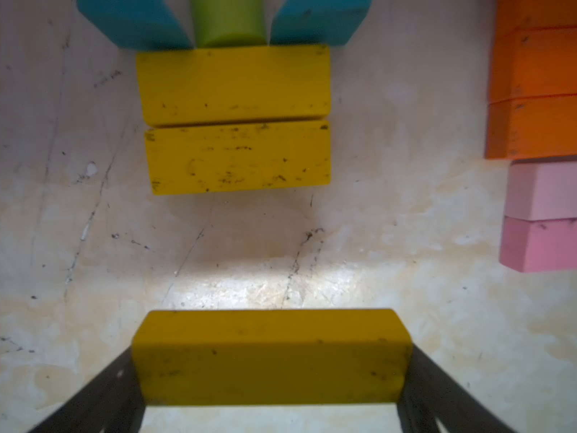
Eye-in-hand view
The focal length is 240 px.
- Would you say the surface at (238,180) is behind the surface at (515,223), depth-wise, from the camera's view? Reply YES or NO.
- NO
- Would you say the surface at (322,221) is behind the surface at (523,353), depth-wise, from the camera's view? Reply YES or NO.
- NO
- From the viewpoint of this shot, is the surface at (75,310) under 10 inches away? Reply YES or NO.
- YES
- Please compute the straight-line distance between the surface at (523,353) and the surface at (238,180). A rough figure will do. Tell me briefly.
- Best guess: 9 inches.
- Please report the distance between the lens and the surface at (68,173). A rough figure will do. Tell me briefly.
- It's roughly 5 inches from the lens.
- Has the surface at (12,367) got more than 3.9 inches of space between it and the camera? Reply YES or NO.
- YES
